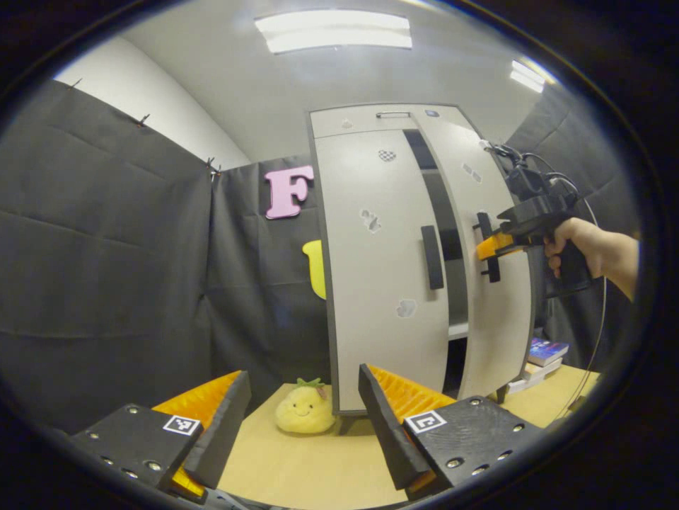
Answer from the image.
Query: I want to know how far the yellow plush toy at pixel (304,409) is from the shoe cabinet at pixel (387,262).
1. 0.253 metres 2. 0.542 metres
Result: 2
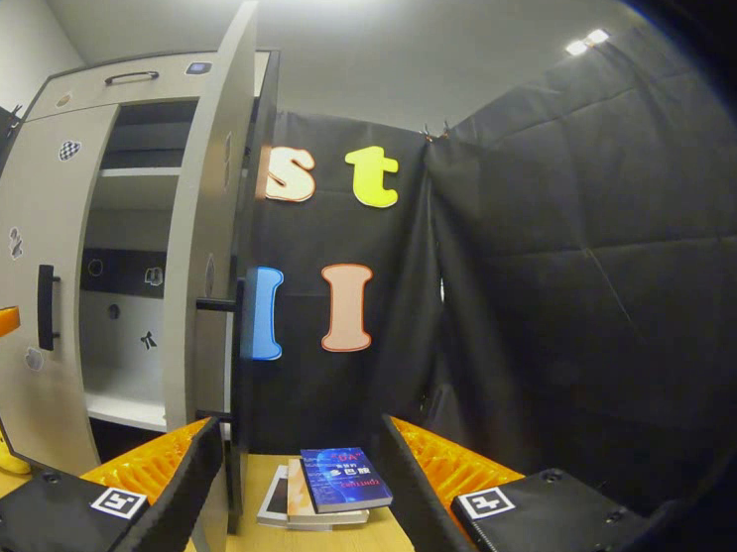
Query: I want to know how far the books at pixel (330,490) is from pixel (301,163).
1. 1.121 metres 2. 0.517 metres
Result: 1
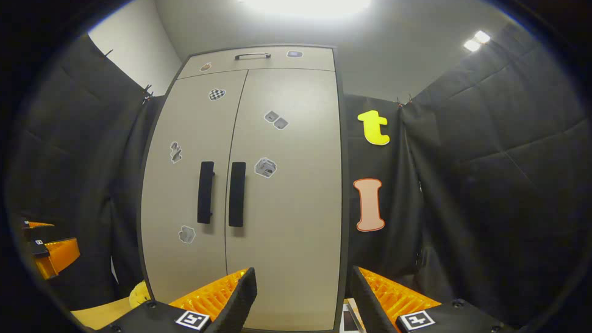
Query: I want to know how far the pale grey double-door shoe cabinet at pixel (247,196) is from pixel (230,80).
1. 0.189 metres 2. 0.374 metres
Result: 2
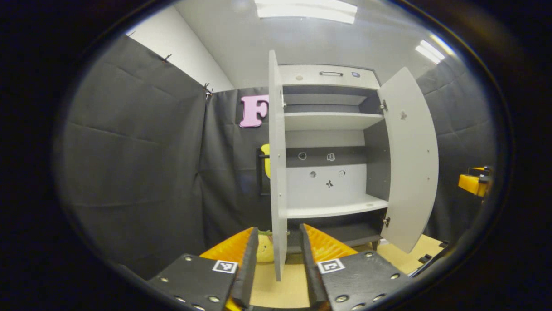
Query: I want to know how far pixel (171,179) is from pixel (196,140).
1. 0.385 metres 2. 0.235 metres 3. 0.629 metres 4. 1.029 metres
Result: 1
